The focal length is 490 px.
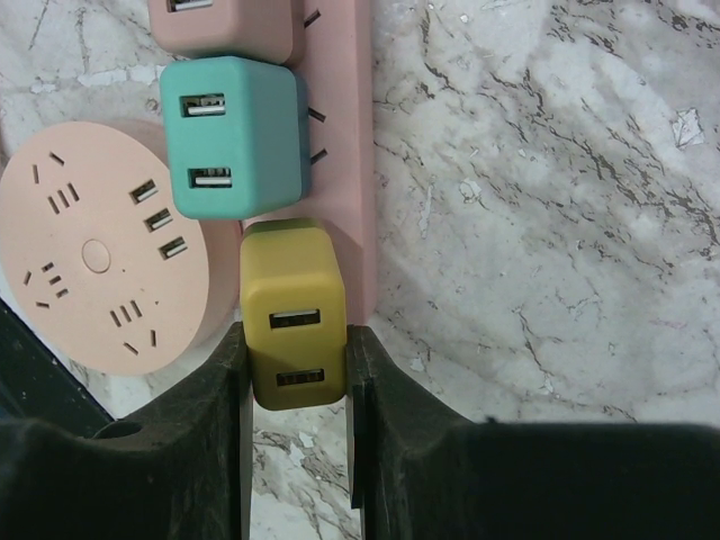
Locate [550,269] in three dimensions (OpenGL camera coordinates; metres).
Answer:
(0.069, 0.000, -0.181)

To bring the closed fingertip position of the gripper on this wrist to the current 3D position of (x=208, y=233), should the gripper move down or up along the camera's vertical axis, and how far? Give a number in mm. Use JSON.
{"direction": "up", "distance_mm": 33}

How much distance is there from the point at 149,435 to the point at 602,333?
0.543ft

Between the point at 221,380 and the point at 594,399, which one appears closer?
the point at 221,380

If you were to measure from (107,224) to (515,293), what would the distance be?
161 millimetres

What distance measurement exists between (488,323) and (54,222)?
181 millimetres

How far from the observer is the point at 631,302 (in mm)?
177

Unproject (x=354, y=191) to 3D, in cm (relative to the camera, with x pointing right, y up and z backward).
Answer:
(-0.2, 2.6, -16.2)

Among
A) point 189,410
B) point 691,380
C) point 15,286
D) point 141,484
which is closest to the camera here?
point 141,484

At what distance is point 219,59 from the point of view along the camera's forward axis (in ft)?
0.38

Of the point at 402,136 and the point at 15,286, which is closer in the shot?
the point at 402,136

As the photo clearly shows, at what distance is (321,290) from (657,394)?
14.0 cm

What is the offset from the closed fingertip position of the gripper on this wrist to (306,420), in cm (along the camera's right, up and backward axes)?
(-0.8, -5.0, -7.6)

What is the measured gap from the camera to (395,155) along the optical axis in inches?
7.22

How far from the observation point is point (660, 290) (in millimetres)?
174

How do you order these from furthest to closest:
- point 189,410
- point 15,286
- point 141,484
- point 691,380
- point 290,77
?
point 15,286 > point 691,380 > point 290,77 > point 189,410 > point 141,484

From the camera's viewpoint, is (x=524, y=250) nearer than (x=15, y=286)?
Yes

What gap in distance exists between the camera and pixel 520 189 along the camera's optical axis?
0.579ft

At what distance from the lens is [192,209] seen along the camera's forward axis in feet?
0.42

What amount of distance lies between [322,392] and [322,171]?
73mm

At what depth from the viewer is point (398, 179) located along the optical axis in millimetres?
185

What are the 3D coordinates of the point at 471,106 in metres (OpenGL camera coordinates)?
(0.039, 0.057, -0.173)

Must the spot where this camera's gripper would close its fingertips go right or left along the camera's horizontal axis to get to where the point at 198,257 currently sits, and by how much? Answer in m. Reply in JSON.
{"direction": "left", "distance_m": 0.045}

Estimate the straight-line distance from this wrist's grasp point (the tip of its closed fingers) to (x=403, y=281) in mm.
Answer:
60

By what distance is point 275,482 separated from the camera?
238 mm

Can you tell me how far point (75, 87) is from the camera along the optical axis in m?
0.21

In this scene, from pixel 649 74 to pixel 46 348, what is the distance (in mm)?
301
